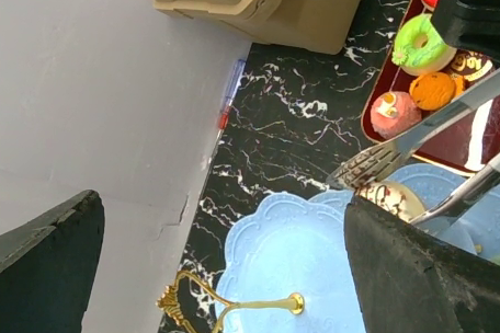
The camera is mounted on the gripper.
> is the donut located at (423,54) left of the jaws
no
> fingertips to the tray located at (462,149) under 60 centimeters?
yes
